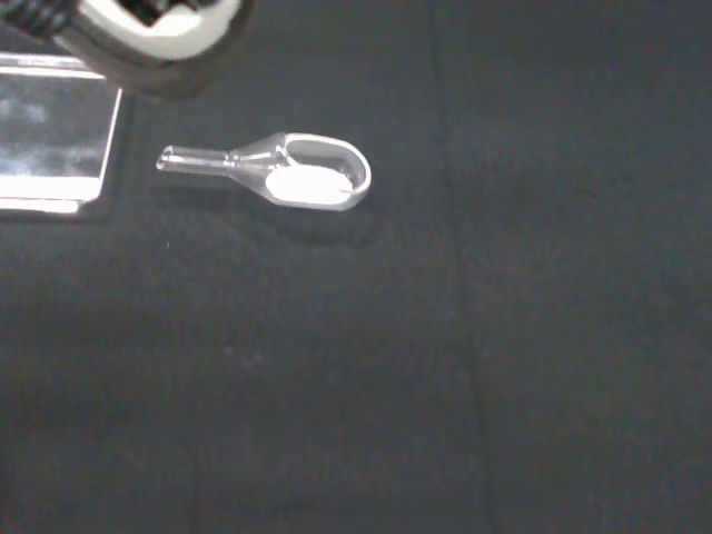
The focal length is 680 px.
Looking at pixel 425,66 and pixel 613,457, the one further back is pixel 425,66.
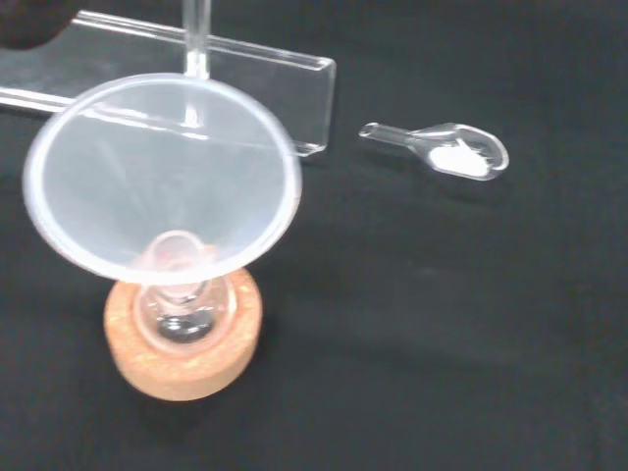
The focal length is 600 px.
Looking at pixel 58,347 and the weighing funnel at 442,149, the one further back is the weighing funnel at 442,149.
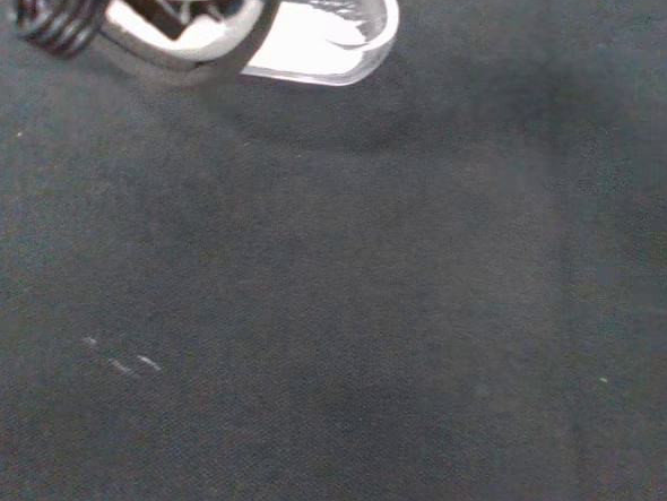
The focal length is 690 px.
Looking at the weighing funnel at 322,27 and the cloth at 379,318, the one further back is the weighing funnel.
